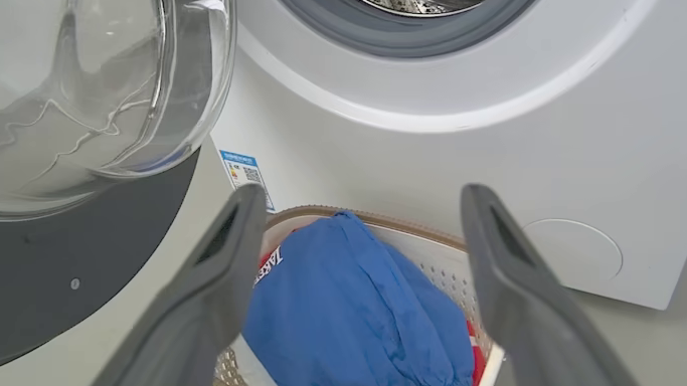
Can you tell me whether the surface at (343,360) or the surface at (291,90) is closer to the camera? surface at (343,360)
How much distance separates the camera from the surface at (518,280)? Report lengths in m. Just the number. 0.085
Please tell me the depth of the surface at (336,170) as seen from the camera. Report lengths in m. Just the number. 0.642
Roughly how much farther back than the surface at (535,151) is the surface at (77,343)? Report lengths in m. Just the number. 0.213
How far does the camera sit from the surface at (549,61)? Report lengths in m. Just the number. 0.436
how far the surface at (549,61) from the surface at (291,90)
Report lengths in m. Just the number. 0.288
